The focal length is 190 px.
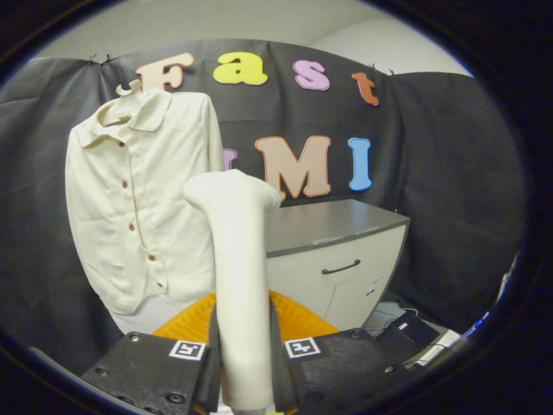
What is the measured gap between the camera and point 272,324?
0.091 m

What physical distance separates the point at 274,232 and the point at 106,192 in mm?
408

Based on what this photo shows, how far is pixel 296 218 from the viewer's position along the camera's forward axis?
57.7 centimetres

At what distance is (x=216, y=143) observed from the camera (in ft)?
1.237

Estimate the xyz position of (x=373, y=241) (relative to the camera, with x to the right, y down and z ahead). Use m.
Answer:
(0.269, 0.103, 0.476)

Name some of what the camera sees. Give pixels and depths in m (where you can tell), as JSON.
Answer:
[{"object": "dark box", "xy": [411, 327]}, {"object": "cream garment steamer", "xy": [238, 259]}, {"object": "grey-topped cabinet", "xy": [338, 253], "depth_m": 0.439}, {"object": "cream button-up jacket", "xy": [133, 200], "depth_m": 0.314}]

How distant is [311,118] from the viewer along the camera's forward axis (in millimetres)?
781

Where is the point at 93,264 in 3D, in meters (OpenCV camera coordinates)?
(-0.432, 0.158, 0.284)

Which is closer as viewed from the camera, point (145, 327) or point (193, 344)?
point (193, 344)

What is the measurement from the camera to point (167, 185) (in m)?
0.331

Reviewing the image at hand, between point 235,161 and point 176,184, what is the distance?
1.383 feet

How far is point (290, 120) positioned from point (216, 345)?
0.856 meters

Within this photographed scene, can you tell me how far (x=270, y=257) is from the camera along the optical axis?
1.231 feet

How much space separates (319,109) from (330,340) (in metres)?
0.946

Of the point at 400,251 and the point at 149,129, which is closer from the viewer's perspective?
the point at 149,129

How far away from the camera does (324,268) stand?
1.433ft

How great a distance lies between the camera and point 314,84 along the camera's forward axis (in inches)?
29.21

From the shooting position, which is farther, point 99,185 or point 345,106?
point 345,106
